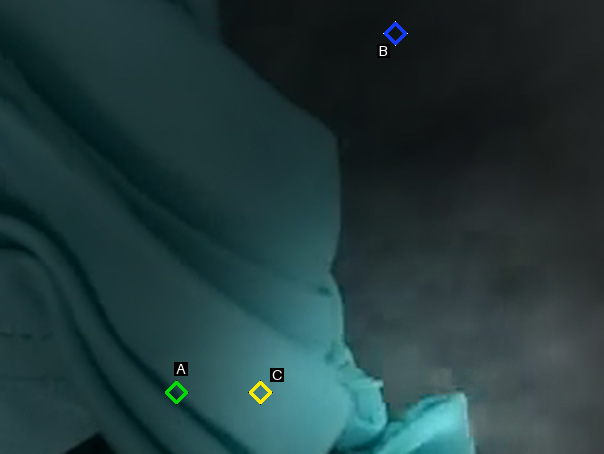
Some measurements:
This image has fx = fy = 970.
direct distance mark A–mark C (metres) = 0.010
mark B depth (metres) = 0.136
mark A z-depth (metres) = 0.116
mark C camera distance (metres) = 0.116
